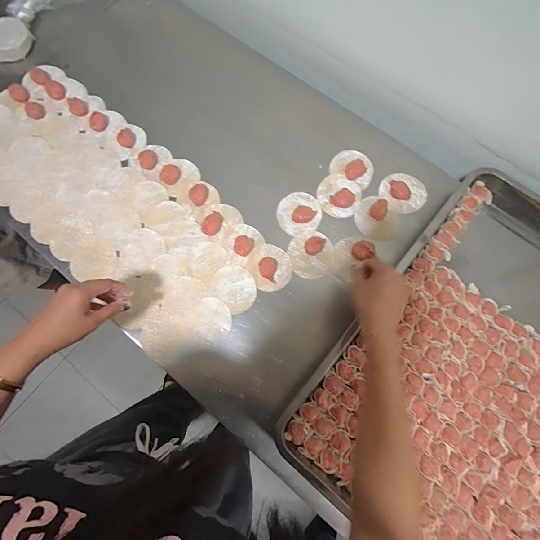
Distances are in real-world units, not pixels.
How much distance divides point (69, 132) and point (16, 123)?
0.385 ft

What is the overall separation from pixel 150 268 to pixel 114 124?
31.8 centimetres

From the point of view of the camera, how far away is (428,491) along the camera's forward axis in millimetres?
439

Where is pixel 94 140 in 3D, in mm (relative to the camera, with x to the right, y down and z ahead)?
(-356, -262, 623)

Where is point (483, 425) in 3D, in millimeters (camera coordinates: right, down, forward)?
(317, 231, 457)

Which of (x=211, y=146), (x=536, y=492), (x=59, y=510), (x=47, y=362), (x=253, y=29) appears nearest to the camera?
(x=59, y=510)

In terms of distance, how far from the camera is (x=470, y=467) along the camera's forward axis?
445 mm

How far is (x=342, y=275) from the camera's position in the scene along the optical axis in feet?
1.77

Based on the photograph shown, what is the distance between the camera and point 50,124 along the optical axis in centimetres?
63.3

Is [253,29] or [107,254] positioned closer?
[107,254]

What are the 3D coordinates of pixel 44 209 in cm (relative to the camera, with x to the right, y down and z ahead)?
(-43.5, -11.7, 59.4)

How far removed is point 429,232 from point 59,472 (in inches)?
21.77

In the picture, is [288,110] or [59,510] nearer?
[59,510]

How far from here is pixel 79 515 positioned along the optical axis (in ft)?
0.63

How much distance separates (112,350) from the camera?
119.6cm

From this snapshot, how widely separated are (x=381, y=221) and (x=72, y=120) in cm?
65.0

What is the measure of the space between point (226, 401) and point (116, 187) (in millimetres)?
451

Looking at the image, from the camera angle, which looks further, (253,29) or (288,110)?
(253,29)

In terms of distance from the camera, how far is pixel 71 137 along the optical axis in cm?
62.2

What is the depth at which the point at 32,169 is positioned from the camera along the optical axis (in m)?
0.62

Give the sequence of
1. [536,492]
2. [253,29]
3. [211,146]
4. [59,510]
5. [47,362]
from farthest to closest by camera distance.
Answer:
[47,362], [253,29], [211,146], [536,492], [59,510]

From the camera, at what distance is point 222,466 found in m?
0.53

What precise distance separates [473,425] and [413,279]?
0.758 feet
